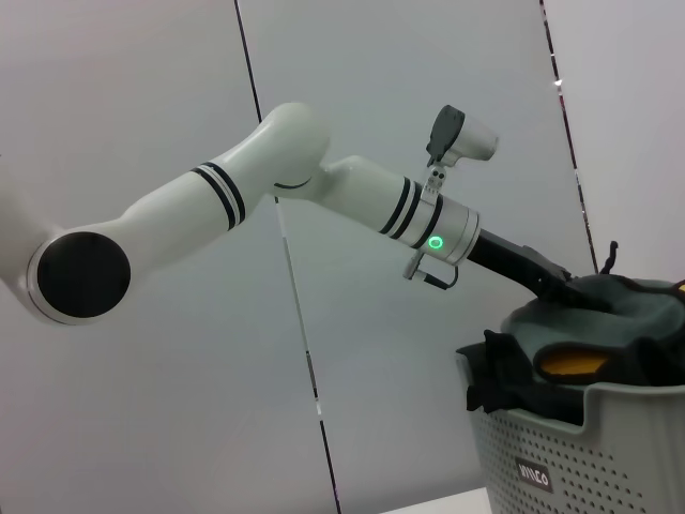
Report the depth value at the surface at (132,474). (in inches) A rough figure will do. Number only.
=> 32
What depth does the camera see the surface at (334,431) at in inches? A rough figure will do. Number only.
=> 33
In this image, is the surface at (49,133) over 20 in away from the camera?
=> yes
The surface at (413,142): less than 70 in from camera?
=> yes
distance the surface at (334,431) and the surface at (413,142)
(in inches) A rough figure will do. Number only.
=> 15
